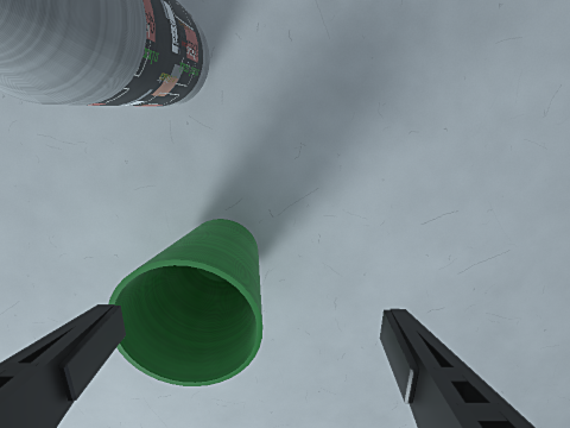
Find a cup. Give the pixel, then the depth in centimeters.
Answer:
(195, 307), 21.8 centimeters

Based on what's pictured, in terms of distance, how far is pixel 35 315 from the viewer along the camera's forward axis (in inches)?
10.55

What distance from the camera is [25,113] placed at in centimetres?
21.2

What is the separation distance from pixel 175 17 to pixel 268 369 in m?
0.277

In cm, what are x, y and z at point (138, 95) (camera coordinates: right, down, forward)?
(-6.5, -5.3, 13.8)

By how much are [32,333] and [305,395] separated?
0.252 metres

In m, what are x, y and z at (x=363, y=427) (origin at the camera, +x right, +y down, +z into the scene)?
(0.082, 0.218, 0.305)

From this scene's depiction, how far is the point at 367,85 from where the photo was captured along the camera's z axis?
19.9 cm

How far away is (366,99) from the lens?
0.202 meters

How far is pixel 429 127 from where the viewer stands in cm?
20.6

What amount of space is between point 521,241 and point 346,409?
0.736ft

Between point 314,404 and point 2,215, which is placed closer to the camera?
point 2,215

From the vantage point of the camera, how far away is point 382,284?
24.9 centimetres

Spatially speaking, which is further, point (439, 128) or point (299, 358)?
point (299, 358)

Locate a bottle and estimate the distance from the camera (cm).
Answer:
(75, 49), 9.4 cm

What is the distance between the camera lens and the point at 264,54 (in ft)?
0.640

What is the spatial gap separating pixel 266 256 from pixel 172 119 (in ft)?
0.398

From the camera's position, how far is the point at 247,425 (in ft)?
1.007

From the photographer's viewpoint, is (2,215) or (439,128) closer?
(439,128)
